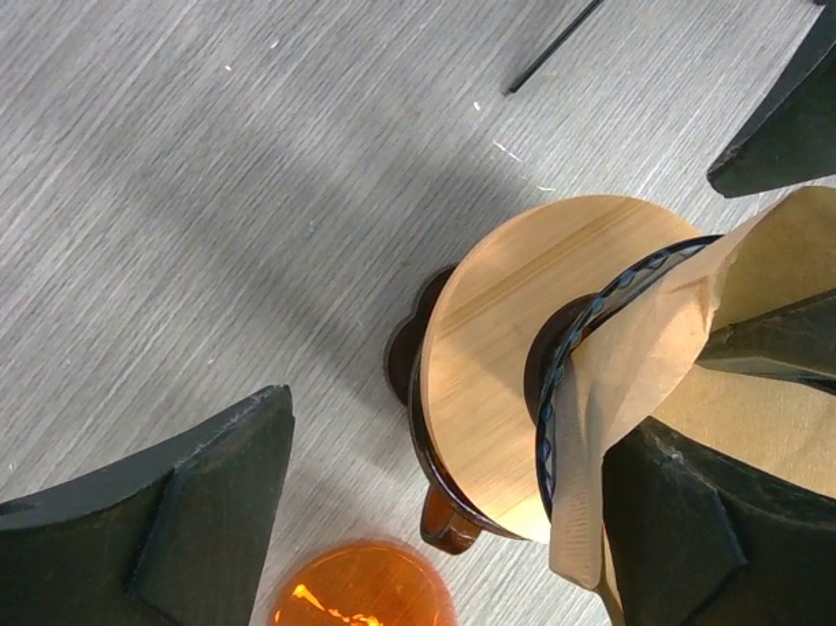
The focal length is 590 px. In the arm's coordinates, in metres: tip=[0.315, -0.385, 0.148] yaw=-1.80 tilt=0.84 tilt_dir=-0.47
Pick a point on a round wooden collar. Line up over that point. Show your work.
Round wooden collar: at (563, 246)
Going straight down, the gripper lands at: (403, 377)
Error right in the picture ~ 0.048 m
Error up in the picture ~ 0.043 m
Picture right, in the arm's axes = (cos(yaw), sin(yaw)) = (cos(-1.80), sin(-1.80)) = (-0.227, -0.974)
Picture up, in the arm's axes = (-sin(yaw), cos(yaw)) = (0.974, -0.227)
Move = error right * picture right + error up * picture up = 0.048 * (-0.227, -0.974) + 0.043 * (0.974, -0.227) = (0.031, -0.057) m
Target = tip + move = (0.315, -0.385) + (0.031, -0.057) = (0.346, -0.442) m
Length of the move = sqrt(0.031**2 + (-0.057)**2) = 0.065 m
Lined up before the move (within 0.02 m)? 0.065 >= 0.02, so no
